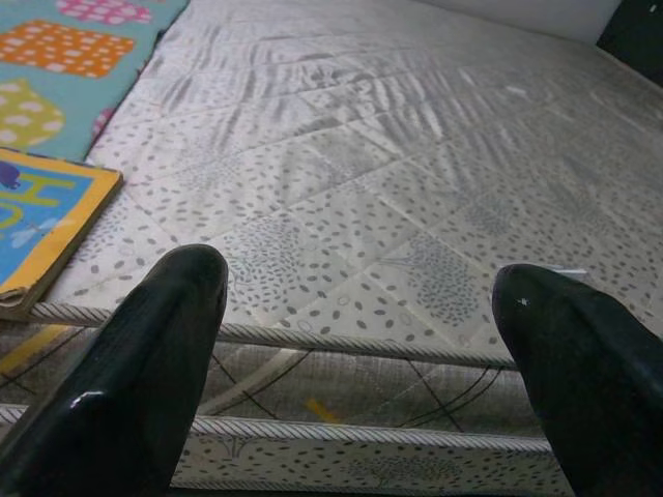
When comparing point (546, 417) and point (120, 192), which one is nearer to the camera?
point (546, 417)

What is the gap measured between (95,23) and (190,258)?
673mm

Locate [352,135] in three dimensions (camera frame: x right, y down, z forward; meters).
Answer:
(0.022, -0.143, 0.527)

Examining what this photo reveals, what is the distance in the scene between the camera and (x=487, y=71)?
89.3 cm

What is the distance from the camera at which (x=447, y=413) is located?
1.036ft

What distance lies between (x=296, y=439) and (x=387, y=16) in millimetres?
1049

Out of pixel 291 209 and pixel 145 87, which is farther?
pixel 145 87

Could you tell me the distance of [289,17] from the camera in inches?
33.27

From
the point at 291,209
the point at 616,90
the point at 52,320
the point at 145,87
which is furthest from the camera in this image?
the point at 616,90

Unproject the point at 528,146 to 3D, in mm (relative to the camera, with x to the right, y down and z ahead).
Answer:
(296, -157, 640)

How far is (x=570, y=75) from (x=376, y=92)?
0.71 metres

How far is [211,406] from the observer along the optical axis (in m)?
0.29

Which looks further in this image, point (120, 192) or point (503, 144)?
point (503, 144)

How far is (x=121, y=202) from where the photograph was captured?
0.35 m

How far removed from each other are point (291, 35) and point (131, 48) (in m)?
0.31

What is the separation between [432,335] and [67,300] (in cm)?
25.2

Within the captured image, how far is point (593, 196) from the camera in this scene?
565 mm

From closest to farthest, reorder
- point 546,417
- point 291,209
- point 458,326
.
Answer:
point 546,417
point 458,326
point 291,209

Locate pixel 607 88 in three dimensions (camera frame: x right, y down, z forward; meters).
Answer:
(0.695, -0.411, 1.068)

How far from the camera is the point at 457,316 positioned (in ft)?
1.11

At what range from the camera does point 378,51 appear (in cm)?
81.0

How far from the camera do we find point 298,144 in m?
0.48

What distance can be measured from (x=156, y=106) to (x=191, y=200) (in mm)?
176
